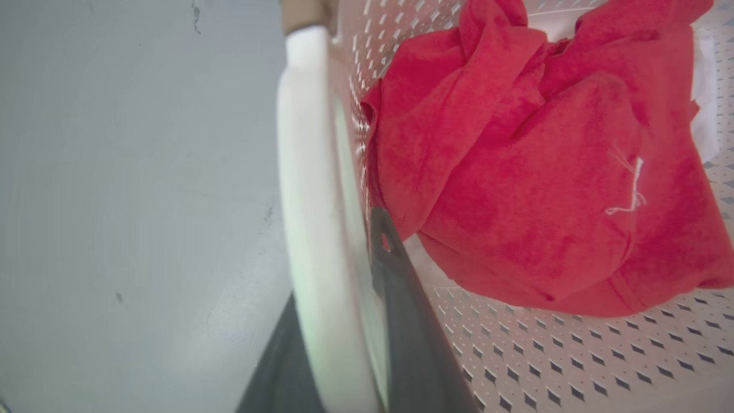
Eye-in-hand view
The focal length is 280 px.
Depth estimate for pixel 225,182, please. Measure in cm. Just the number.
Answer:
33.5
